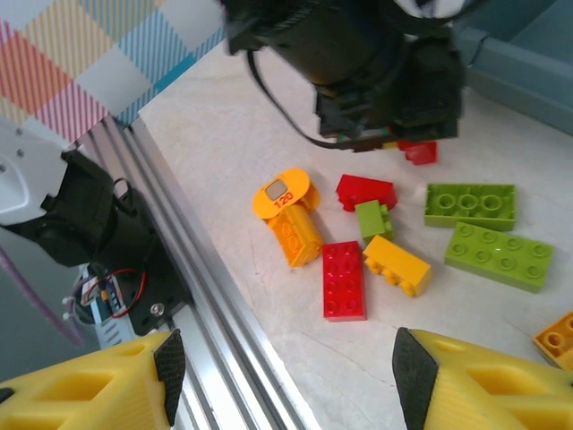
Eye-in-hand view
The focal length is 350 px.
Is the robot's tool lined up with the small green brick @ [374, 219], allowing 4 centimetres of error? no
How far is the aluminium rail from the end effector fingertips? 28.3 centimetres
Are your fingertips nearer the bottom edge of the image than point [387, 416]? no
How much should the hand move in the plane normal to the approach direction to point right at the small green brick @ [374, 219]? 7.3 centimetres right and 5.7 centimetres down
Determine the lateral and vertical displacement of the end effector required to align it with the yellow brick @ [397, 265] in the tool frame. 8.4 centimetres right and 7.7 centimetres down
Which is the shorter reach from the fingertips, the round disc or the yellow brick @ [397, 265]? the yellow brick
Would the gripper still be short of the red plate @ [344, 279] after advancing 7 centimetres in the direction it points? yes
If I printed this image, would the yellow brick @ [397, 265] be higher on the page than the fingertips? yes
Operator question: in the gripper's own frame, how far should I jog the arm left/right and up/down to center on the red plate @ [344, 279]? 4.8 centimetres right and 10.2 centimetres down
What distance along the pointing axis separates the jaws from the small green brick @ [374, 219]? 18.9 centimetres
